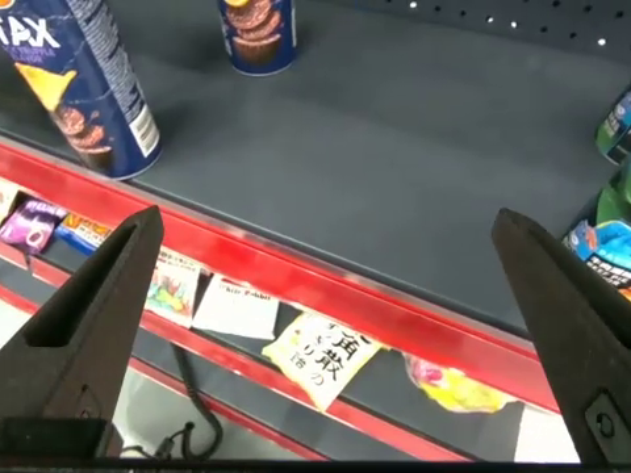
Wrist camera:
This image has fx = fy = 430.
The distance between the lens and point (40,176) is 360 millimetres.
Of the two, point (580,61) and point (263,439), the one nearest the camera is point (580,61).
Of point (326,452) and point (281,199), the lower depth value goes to point (281,199).
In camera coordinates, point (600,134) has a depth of 340 millimetres.
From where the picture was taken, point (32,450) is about 60 millimetres away.
